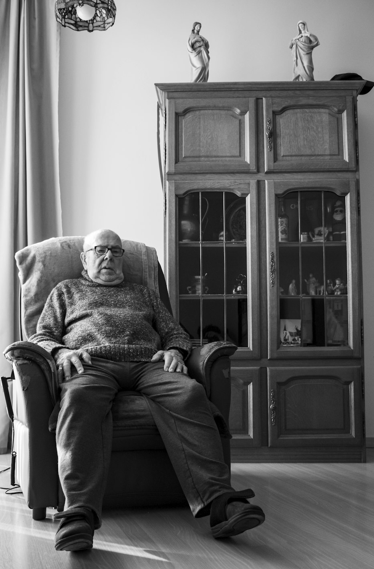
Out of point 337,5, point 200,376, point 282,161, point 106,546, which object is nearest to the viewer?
point 106,546

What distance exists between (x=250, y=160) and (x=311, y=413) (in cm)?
139

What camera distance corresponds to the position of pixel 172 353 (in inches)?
90.4

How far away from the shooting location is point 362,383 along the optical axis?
3050 mm

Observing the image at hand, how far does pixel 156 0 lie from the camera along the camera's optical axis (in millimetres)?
3664

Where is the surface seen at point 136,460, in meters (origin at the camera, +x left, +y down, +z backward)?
(0.18, 0.63, -2.05)

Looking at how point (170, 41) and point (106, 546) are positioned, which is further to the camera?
point (170, 41)

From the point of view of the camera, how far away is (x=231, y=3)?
3.67 meters

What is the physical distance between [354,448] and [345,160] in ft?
5.07

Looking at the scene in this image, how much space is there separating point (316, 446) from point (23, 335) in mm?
1610

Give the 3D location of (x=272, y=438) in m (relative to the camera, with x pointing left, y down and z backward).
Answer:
(-0.45, 0.81, -3.01)

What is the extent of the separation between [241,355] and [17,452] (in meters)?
1.28

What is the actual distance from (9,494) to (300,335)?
5.44 feet

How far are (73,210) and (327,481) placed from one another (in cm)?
215

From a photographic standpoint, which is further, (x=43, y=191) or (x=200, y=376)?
(x=43, y=191)

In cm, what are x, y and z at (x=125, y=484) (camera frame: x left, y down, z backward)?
(22, 71, -205)

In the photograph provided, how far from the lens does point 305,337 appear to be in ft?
10.3

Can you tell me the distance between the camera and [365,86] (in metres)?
3.43

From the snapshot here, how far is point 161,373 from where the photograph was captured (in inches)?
85.5

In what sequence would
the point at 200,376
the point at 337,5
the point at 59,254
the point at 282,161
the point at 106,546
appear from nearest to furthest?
the point at 106,546
the point at 200,376
the point at 59,254
the point at 282,161
the point at 337,5

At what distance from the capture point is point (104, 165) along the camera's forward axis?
11.8 feet

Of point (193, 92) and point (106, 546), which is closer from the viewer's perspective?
point (106, 546)

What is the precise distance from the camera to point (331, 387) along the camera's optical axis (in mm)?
3055
